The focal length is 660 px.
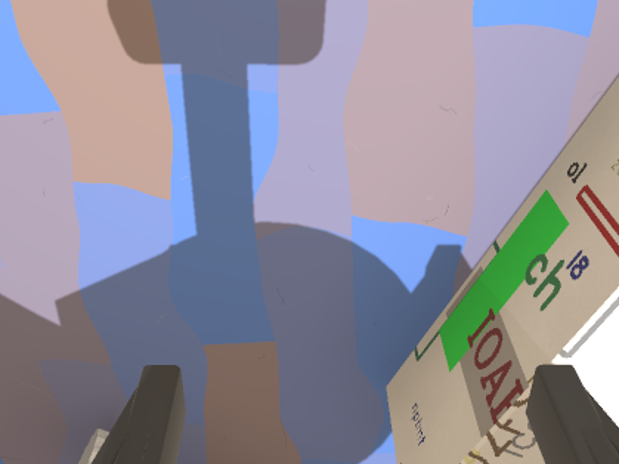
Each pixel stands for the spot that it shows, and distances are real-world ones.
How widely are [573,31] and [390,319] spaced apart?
9.2 centimetres

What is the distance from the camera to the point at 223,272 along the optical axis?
0.622ft

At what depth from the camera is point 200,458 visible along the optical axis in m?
0.23

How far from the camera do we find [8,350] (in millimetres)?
205

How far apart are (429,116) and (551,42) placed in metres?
0.03

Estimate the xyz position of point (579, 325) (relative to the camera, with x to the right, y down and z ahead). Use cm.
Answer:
(5.5, 1.9, 13.7)

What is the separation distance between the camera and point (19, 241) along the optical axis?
0.18 metres

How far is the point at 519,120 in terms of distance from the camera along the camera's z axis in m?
0.17

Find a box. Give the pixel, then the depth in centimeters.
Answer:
(618, 296), 13.2 centimeters

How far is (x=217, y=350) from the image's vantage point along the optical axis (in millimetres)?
205

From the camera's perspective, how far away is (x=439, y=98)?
0.534 ft

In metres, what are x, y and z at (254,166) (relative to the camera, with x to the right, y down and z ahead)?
(-0.014, -0.017, 0.172)

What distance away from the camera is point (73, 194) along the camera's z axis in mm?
176
